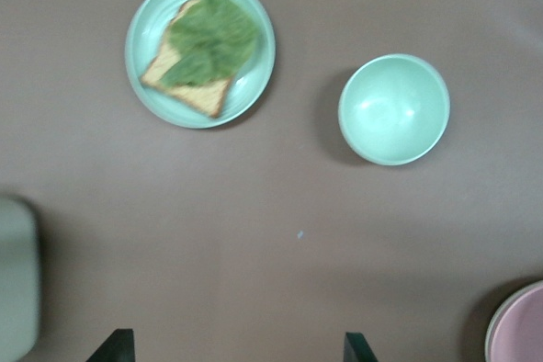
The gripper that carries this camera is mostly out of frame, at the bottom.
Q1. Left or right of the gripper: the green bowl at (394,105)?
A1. Right.

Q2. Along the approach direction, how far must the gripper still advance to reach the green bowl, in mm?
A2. 339 mm.

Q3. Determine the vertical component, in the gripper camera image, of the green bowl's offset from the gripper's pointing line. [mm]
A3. Up by 186 mm.

